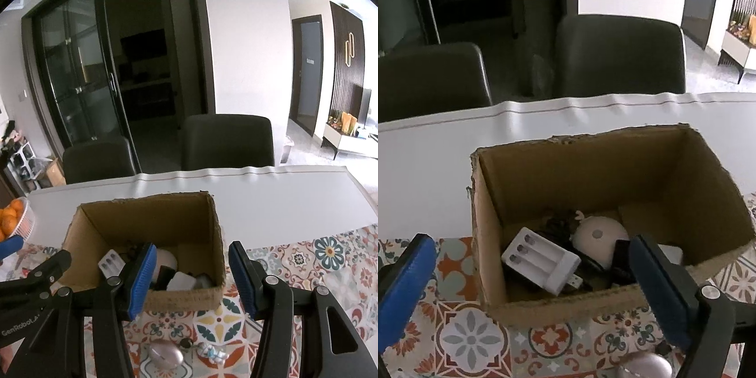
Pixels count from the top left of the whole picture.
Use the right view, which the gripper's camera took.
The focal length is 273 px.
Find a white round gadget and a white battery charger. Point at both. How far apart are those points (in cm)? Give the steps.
White round gadget: pixel (600, 237), depth ~ 30.4 cm
White battery charger: pixel (540, 259), depth ~ 27.8 cm
Gap across the image ~ 7.3 cm
Depth gap = 30.4 - 27.8 = 2.6 cm
Total distance = sqrt(gap across the image**2 + depth gap**2) = sqrt(7.3**2 + 2.6**2) = 7.7 cm
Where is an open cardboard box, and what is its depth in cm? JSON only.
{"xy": [704, 173], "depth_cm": 24.8}
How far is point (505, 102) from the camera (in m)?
0.555
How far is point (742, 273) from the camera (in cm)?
27.6
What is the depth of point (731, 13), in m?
1.757
